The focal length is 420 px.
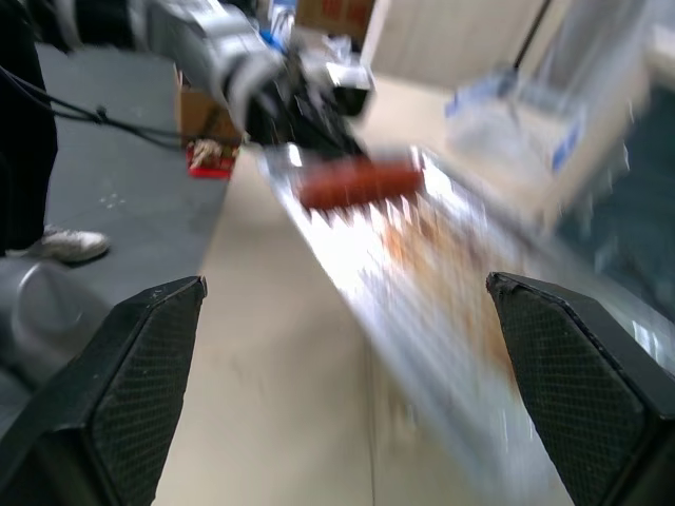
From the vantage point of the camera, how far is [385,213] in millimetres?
239

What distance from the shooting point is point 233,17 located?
1.021 ft

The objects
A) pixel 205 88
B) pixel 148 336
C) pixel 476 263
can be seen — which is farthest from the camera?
pixel 205 88

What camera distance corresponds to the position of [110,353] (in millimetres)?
63

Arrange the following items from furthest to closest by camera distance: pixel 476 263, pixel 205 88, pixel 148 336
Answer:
1. pixel 205 88
2. pixel 476 263
3. pixel 148 336

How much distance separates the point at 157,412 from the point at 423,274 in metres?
0.161

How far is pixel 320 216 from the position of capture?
227 mm

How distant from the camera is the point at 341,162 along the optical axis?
0.263 m

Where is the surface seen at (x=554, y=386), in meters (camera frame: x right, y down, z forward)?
(0.040, 0.024, 0.075)

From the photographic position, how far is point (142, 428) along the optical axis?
67mm

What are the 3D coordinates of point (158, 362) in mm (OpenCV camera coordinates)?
(-31, 20, 74)

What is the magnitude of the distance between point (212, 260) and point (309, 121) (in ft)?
0.369

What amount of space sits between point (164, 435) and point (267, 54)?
276 millimetres

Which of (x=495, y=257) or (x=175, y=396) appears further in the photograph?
(x=495, y=257)

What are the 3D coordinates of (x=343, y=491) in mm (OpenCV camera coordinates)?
(5, 114, 197)

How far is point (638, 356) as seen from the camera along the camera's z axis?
0.062 meters

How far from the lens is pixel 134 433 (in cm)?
6.4

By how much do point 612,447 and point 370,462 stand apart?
0.169 m

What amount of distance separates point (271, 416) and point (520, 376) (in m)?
0.158

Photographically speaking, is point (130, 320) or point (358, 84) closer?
point (130, 320)

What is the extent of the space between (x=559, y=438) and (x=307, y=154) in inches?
8.94

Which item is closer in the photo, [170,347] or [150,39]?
[170,347]

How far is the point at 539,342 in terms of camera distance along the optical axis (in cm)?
8.0
